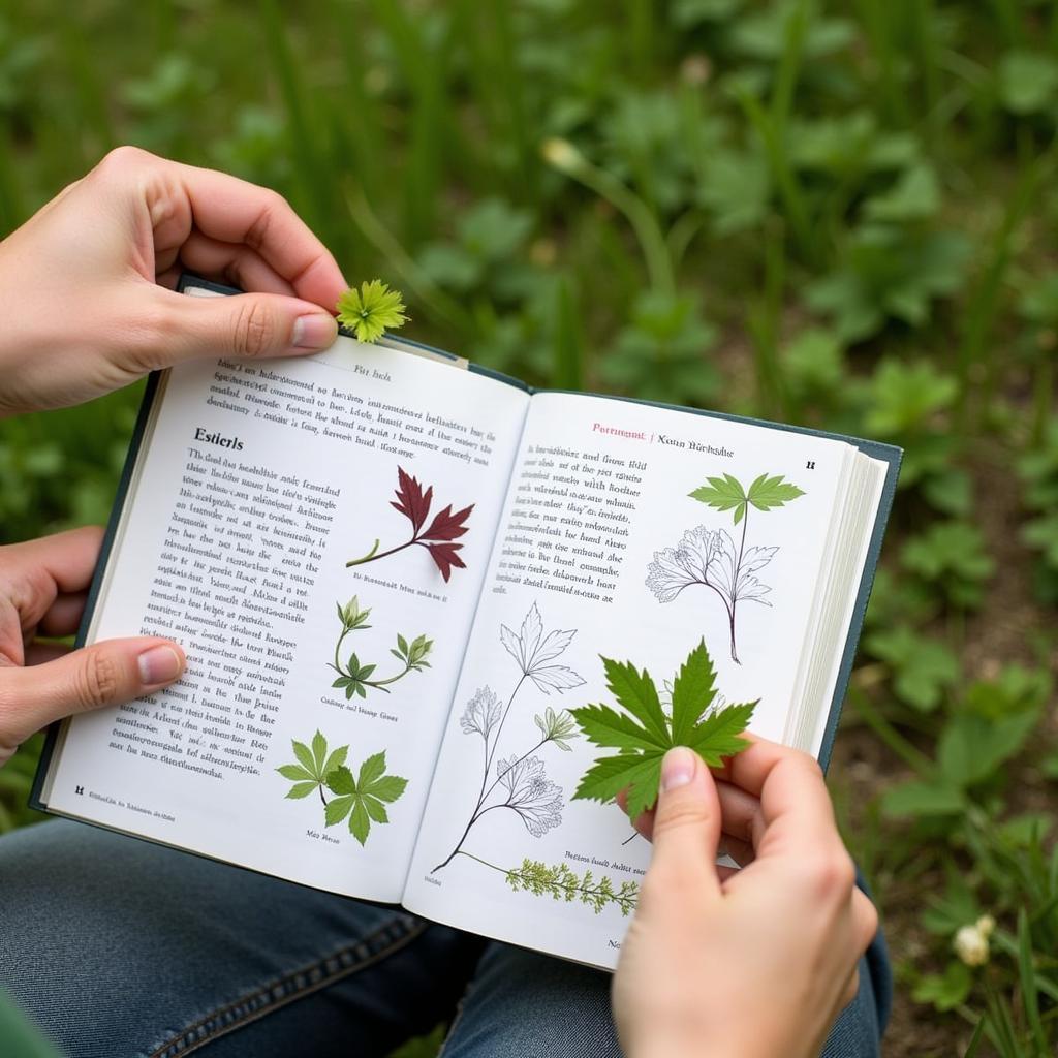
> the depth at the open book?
About 58.7 centimeters
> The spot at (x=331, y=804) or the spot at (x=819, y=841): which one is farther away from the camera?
The spot at (x=331, y=804)
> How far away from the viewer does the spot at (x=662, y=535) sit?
About 56.9 centimeters
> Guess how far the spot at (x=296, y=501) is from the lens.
About 58.4 centimeters
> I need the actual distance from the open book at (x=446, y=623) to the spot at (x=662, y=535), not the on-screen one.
About 8.5 centimeters
